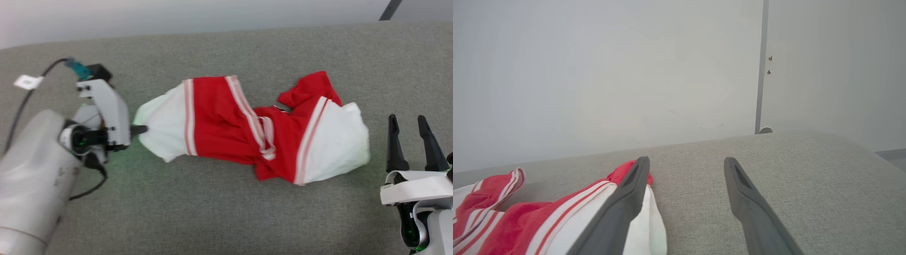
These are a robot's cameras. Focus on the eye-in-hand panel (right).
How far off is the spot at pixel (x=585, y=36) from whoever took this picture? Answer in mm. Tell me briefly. Estimated at 421 mm.
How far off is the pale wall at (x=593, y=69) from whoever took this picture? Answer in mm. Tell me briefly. Estimated at 453 mm.
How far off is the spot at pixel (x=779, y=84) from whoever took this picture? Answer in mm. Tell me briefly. Estimated at 505 mm.
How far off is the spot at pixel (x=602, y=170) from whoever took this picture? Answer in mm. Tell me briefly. Estimated at 325 mm.
